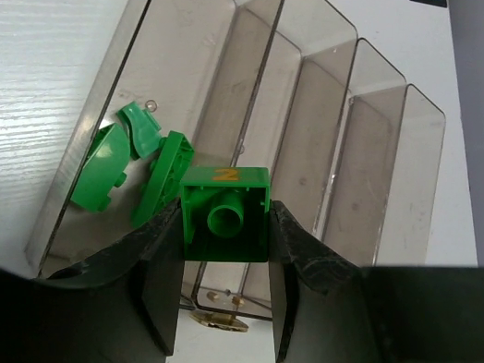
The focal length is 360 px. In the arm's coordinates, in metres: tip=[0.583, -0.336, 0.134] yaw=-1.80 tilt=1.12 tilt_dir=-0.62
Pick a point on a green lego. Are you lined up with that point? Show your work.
Green lego: at (106, 161)
Where the gripper would land if lowered straight down: (227, 207)
Offset right in the image ≈ -0.026 m
Offset up in the image ≈ 0.025 m
Image right, in the arm's axes = (cos(yaw), sin(yaw)) = (cos(-1.80), sin(-1.80)) = (-0.227, -0.974)
Image up, in the arm's axes = (-sin(yaw), cos(yaw)) = (0.974, -0.227)
Move = offset right × image right + offset up × image up = -0.026 × (-0.227, -0.974) + 0.025 × (0.974, -0.227) = (0.030, 0.020) m
Target = tip + move = (0.583, -0.336) + (0.030, 0.020) = (0.613, -0.316) m
Length of the move = √(0.030² + 0.020²) = 0.036 m
Lined up (within 0.02 m)? 0.036 ≥ 0.02, so no
